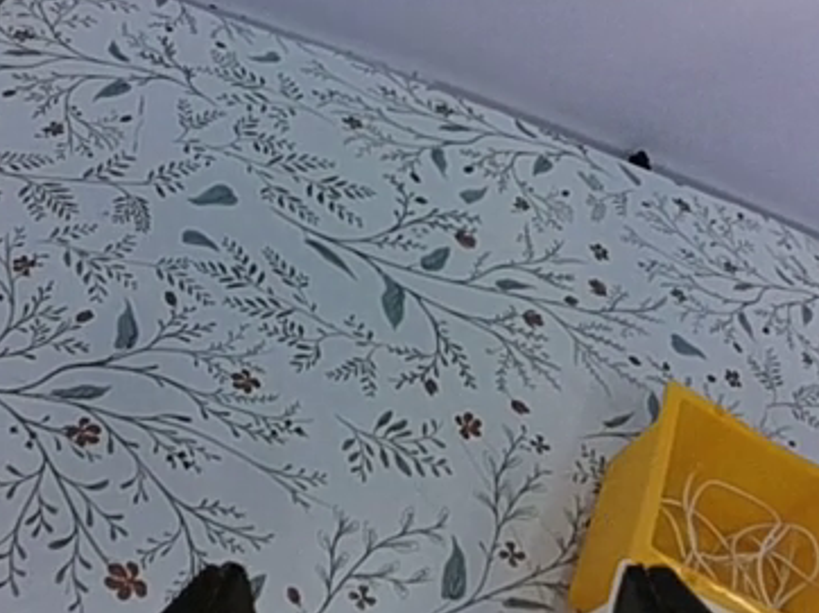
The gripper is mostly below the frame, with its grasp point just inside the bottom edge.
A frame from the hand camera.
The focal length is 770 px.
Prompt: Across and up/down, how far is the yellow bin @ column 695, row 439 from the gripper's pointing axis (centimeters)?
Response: right: 14.4 / down: 19.8

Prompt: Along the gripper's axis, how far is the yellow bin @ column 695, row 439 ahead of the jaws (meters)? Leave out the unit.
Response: 0.245

